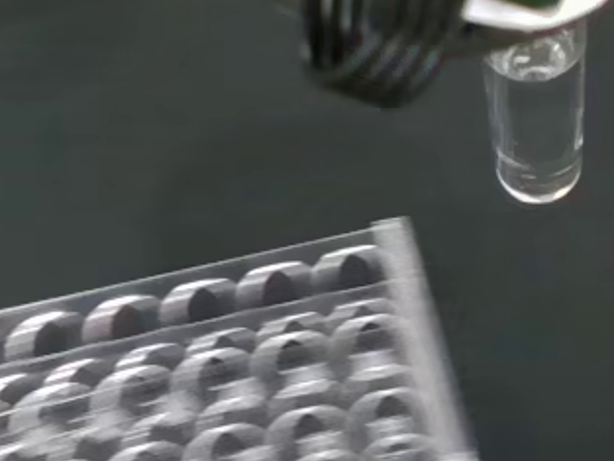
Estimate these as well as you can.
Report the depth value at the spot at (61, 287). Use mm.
around 457 millimeters
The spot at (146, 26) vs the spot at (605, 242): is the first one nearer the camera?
nope
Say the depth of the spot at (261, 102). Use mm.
around 492 millimeters
